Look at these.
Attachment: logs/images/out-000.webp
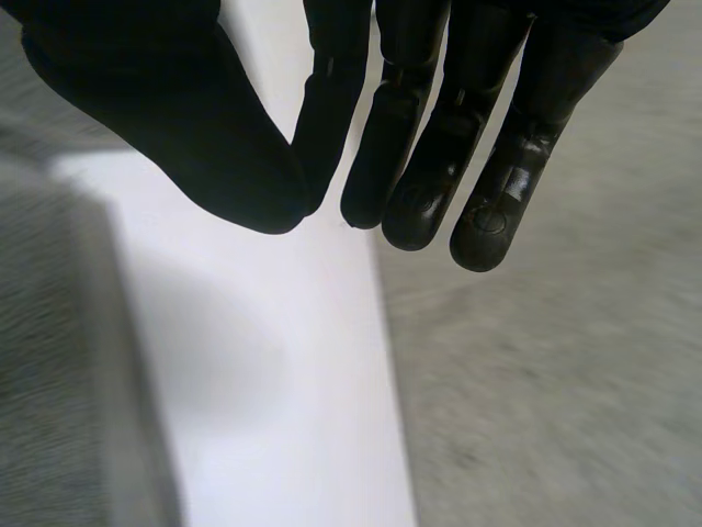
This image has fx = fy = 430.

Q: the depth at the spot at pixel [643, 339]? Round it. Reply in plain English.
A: Close to 0.46 m.
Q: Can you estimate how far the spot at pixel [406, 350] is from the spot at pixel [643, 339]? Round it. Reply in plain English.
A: Roughly 0.27 m in a straight line.
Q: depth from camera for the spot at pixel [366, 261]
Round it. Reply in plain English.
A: Its depth is about 0.62 m.
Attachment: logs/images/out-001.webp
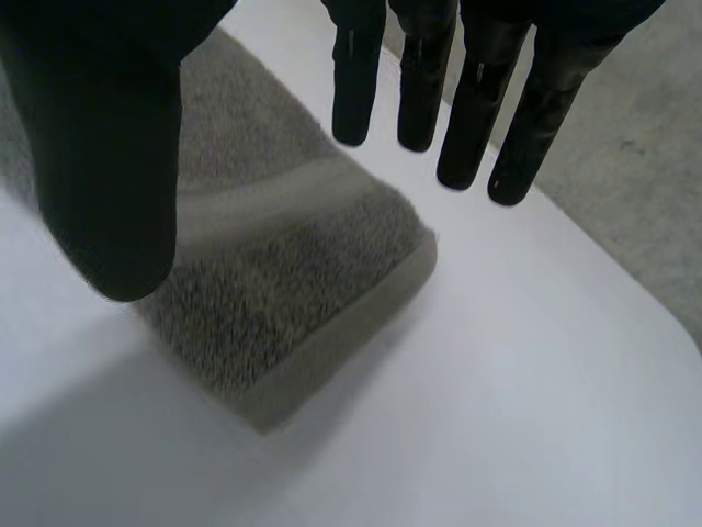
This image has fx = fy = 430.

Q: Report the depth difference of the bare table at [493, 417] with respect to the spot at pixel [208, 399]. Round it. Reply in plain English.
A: The bare table at [493, 417] is 0.08 m farther back.
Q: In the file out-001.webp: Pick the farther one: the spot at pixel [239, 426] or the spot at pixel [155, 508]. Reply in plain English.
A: The spot at pixel [239, 426] is the more distant one.
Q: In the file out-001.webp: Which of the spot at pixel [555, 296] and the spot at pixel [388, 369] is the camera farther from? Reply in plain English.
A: The spot at pixel [555, 296] sits farther back.
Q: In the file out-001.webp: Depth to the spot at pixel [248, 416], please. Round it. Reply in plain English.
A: The depth is 0.16 m.
